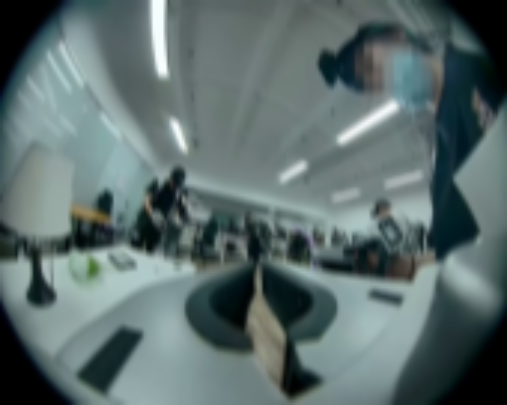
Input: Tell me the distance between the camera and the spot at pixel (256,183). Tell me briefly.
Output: About 4.90 m.
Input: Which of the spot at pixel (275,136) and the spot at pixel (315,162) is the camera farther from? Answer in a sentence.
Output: It would be the spot at pixel (315,162).
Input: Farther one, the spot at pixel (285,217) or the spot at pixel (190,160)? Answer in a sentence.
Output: The spot at pixel (285,217) lies farther out.
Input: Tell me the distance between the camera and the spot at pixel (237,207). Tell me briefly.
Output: About 6.04 m from the camera.
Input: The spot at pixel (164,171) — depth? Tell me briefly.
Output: About 3.66 m.
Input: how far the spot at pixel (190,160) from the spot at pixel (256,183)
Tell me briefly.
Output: Close to 2.76 m.
